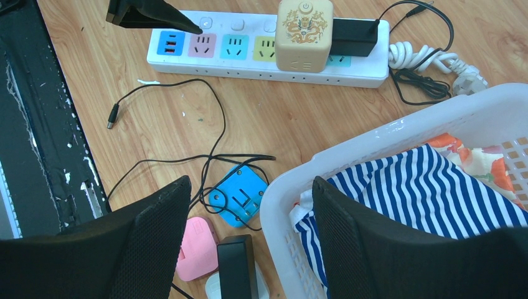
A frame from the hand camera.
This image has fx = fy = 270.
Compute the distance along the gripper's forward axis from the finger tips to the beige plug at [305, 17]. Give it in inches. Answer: roughly 7.6 inches
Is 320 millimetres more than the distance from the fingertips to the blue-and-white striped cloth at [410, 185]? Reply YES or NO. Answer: YES
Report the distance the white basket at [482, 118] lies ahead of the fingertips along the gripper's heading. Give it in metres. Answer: roughly 0.094 metres
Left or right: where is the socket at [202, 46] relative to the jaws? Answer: left
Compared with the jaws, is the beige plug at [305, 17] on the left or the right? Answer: right
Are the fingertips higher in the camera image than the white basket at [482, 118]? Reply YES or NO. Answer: NO
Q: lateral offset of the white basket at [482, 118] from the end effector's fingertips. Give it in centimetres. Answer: 20.4 centimetres to the right
